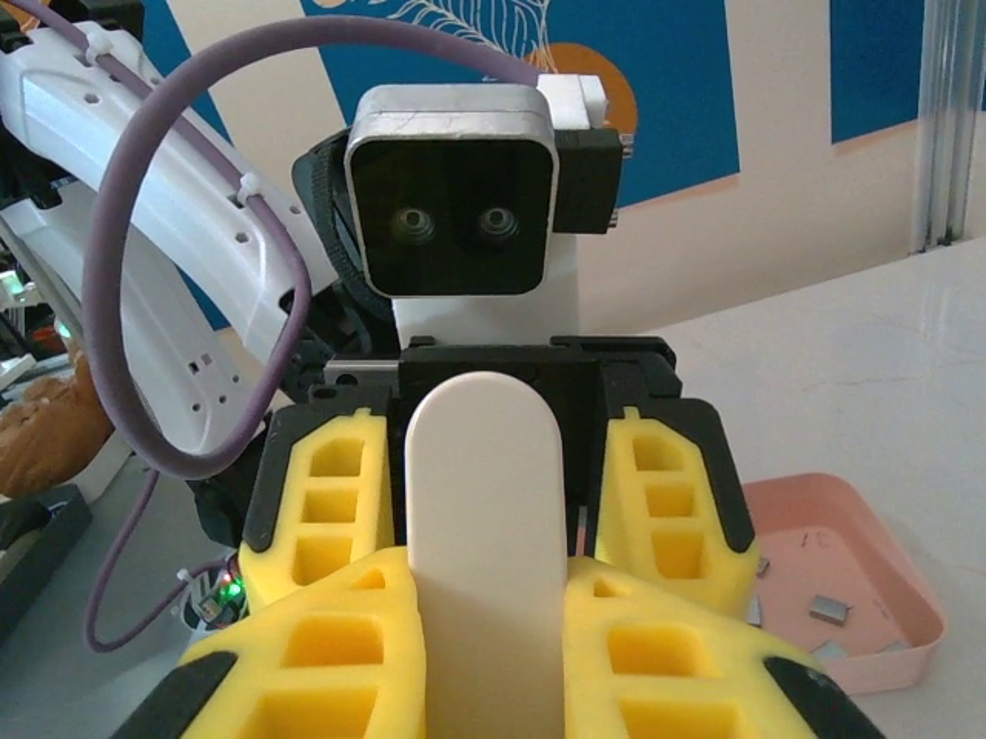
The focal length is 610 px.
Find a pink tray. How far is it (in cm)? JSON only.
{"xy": [909, 615], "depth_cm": 32.5}
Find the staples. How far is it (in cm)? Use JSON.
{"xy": [829, 608], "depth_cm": 35.4}
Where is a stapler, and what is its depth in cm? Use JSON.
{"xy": [486, 525], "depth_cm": 8.0}
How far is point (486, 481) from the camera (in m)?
0.081
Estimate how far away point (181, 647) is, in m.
0.485
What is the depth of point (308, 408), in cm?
13.9
